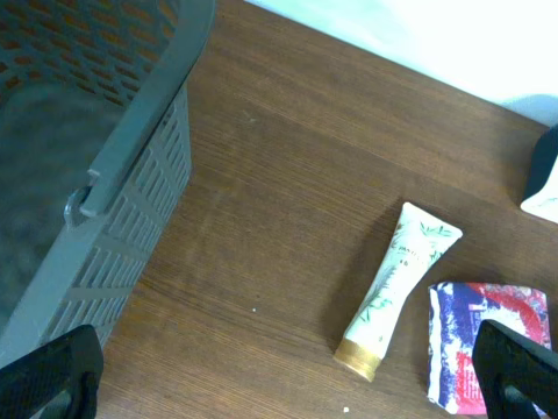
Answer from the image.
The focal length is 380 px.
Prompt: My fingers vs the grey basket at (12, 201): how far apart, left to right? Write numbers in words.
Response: thirty centimetres left

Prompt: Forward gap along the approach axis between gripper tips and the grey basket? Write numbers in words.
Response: thirty centimetres

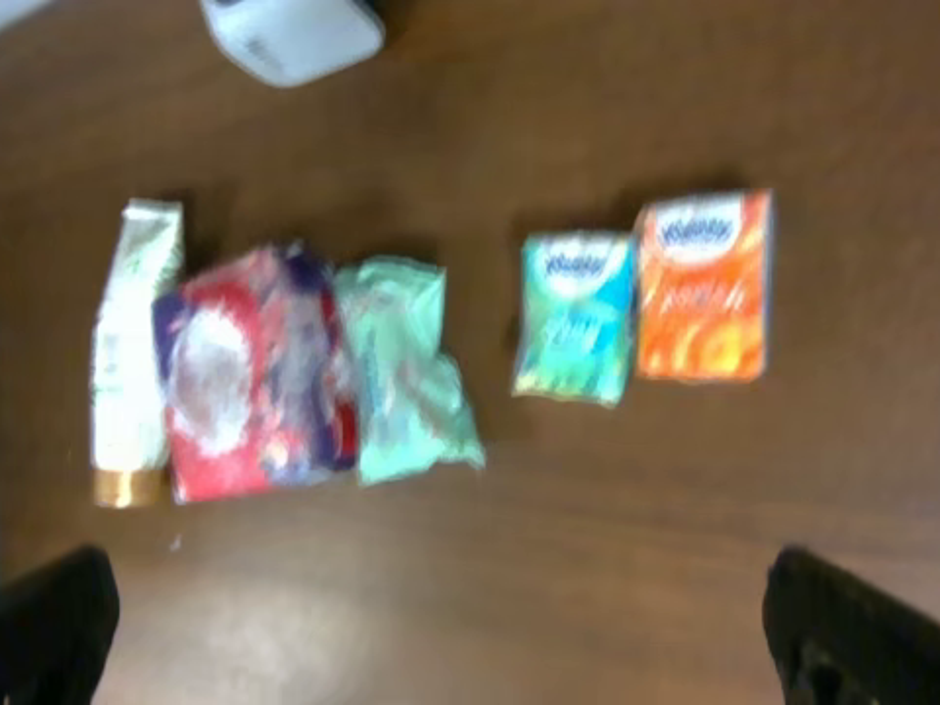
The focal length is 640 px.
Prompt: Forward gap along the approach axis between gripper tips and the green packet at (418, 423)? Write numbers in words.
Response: twenty-two centimetres

